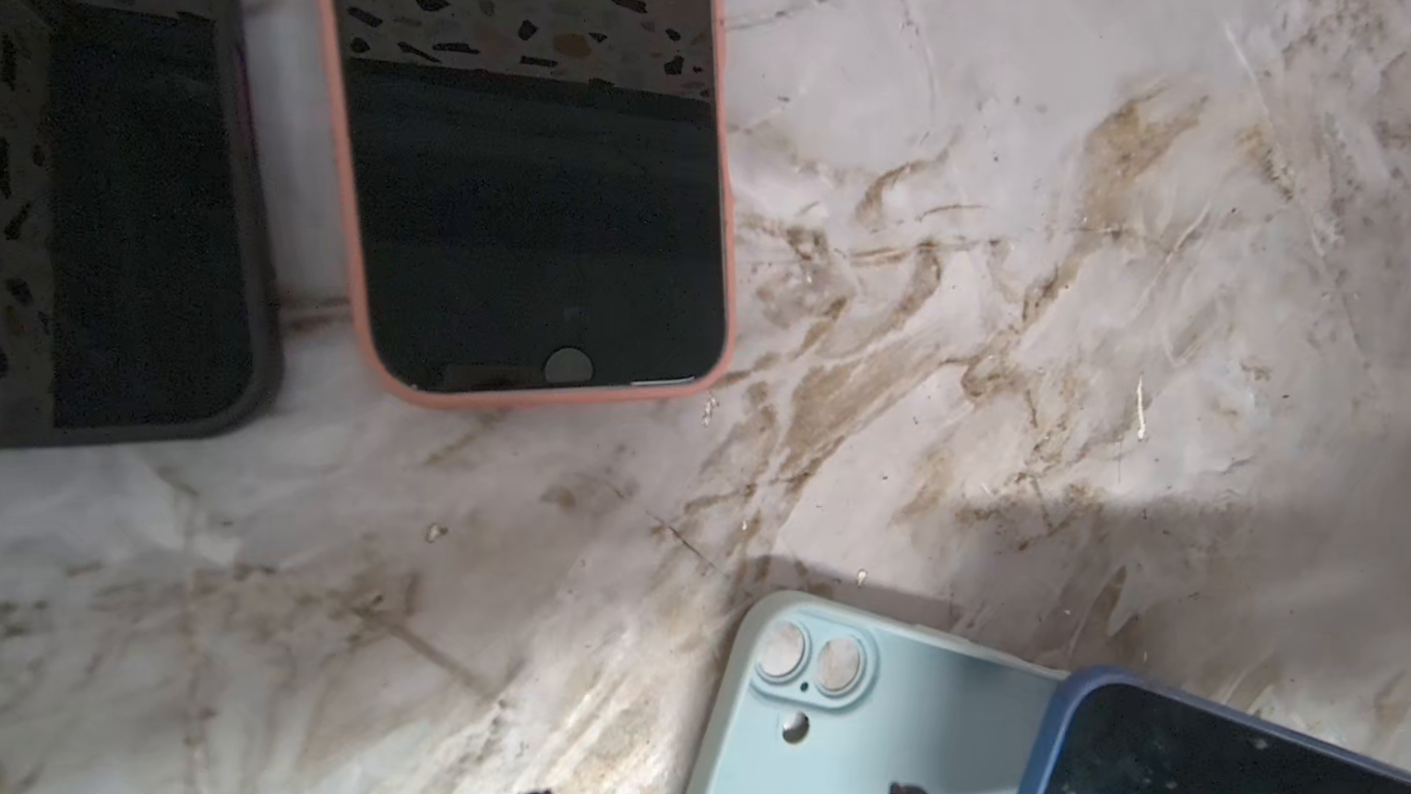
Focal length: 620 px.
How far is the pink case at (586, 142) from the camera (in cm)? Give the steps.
Actual span ≈ 7.1 cm
Edge pixels: (345, 151), (724, 138)
Apparent span = √((724 − 345)² + (151 − 138)²) = 379 px
Distance from the camera = focal length × actual span ÷ apparent span = 620 × 7.1 ÷ 379 = 11.6 cm
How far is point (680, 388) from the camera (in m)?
0.134
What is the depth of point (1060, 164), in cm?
17.9
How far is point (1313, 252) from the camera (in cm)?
22.3
